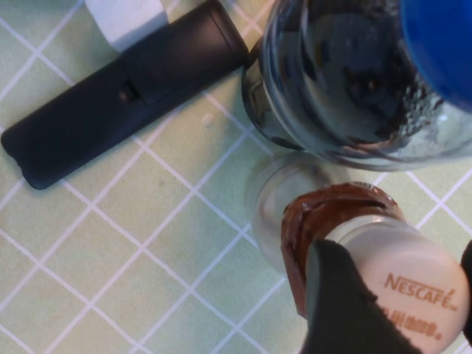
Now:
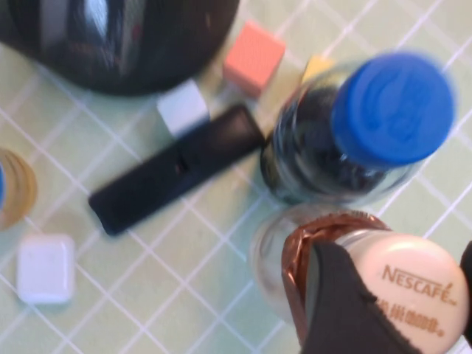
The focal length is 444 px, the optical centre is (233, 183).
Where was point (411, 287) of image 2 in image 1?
moved
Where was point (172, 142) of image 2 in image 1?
[115, 57]
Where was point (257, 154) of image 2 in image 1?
[236, 77]
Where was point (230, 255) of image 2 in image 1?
[201, 211]
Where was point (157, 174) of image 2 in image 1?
[96, 103]
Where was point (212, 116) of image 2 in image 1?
[171, 19]
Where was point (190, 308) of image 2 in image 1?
[151, 278]
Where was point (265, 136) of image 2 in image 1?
[249, 50]
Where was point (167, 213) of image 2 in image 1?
[115, 157]
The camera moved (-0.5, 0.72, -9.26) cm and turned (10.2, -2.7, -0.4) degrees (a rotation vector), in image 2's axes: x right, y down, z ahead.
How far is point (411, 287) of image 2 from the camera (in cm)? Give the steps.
In image 1: it moved, so can't triangulate
Estimated depth ~ 10.7 cm
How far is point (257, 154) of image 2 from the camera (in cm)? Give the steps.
In image 1: (236, 77)
Lens distortion: small
With the camera's turn undone = (236, 77) rotated by (-10.2, 2.7, 0.4) degrees = (257, 158)
Shift in y = 158 - 154 = 4 px, too small to triangulate
Estimated depth ~ 36.2 cm
